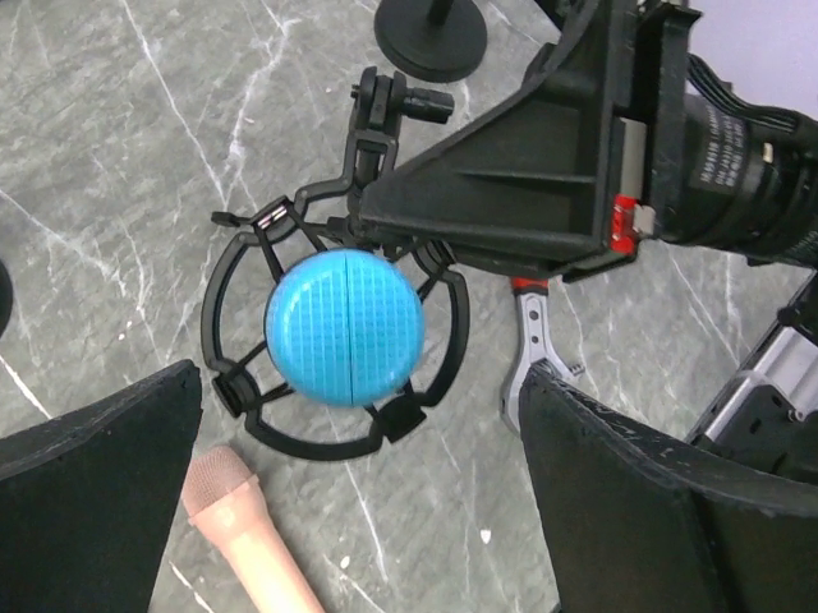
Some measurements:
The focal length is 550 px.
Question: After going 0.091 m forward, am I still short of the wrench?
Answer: Yes.

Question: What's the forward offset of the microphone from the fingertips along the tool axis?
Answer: ~0.042 m.

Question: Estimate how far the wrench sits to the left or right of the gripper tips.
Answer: Right: 0.127 m.

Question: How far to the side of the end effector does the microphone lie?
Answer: Left: 0.092 m.

